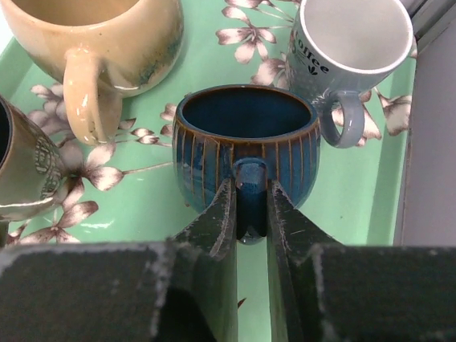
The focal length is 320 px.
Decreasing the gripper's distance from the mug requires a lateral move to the left.
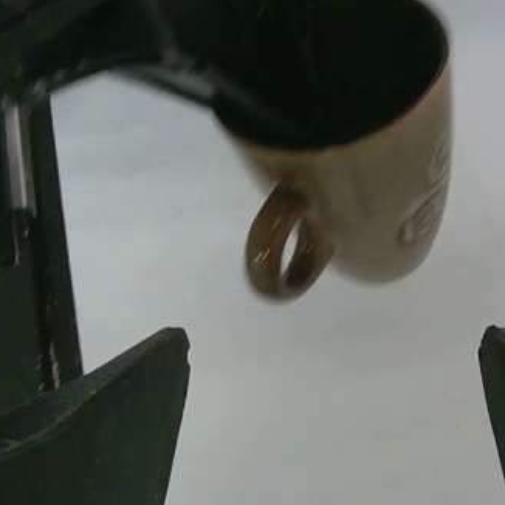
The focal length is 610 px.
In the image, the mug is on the right.
